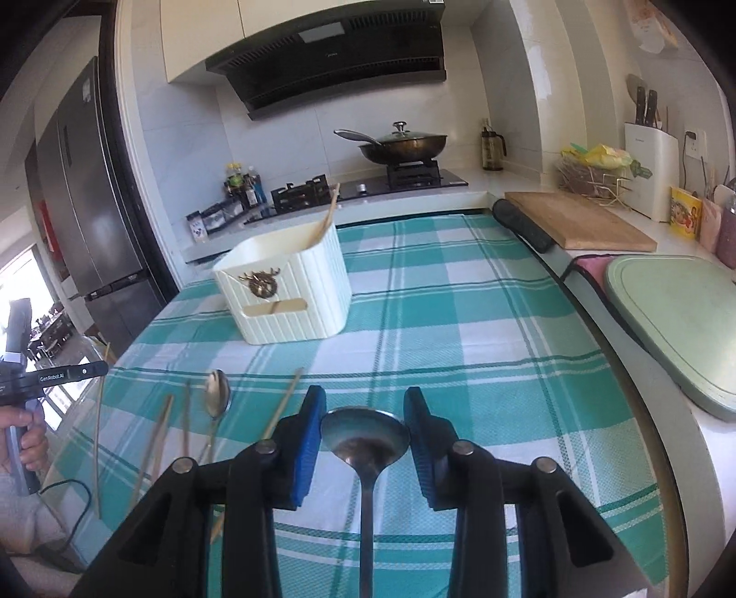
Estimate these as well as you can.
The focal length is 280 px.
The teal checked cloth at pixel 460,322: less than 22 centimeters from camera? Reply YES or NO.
NO
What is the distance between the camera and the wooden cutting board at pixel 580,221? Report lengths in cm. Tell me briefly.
Estimated at 35.9 centimeters.
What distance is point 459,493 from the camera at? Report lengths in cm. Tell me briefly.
6.1 centimeters.
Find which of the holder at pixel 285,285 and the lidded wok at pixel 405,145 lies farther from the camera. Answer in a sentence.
The lidded wok is farther.
